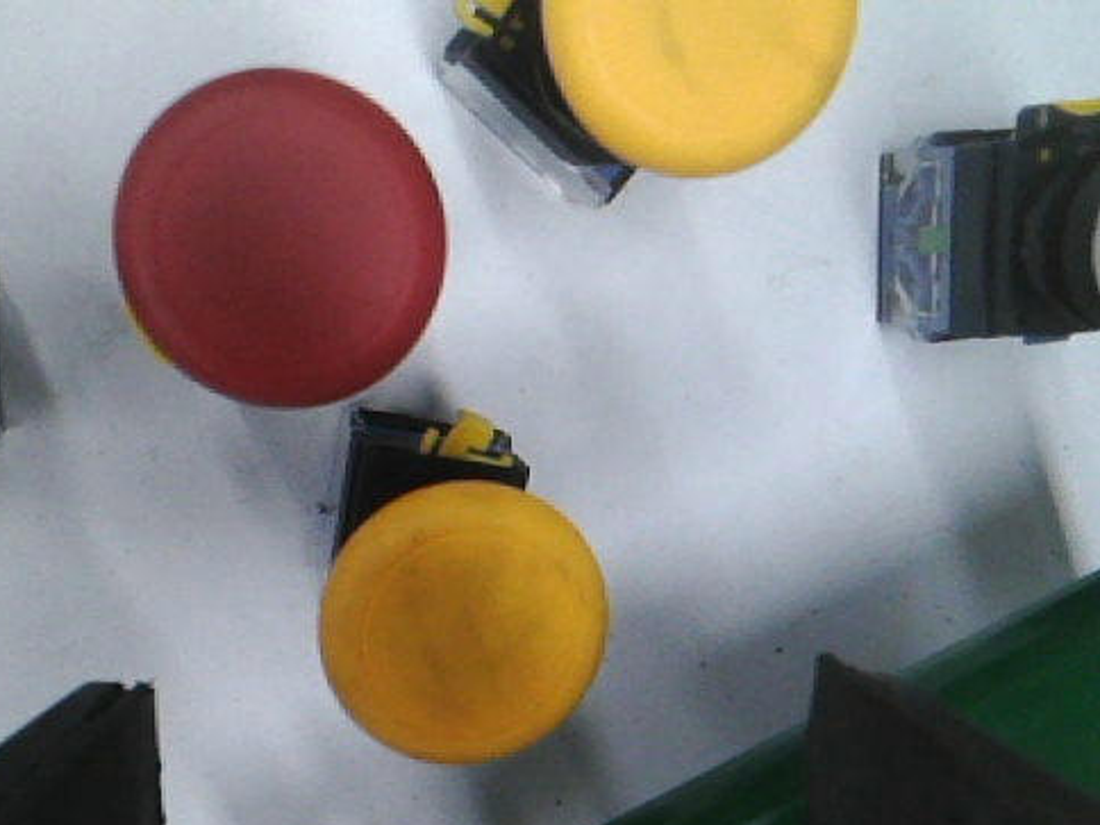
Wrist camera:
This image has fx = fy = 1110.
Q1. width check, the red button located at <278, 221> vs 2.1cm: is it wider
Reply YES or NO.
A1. YES.

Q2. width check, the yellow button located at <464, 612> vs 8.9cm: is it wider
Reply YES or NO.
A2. NO.

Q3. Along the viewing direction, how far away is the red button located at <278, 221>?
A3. 13cm.

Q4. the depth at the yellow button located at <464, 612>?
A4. 14cm.

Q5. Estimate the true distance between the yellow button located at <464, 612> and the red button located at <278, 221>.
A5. 5cm.

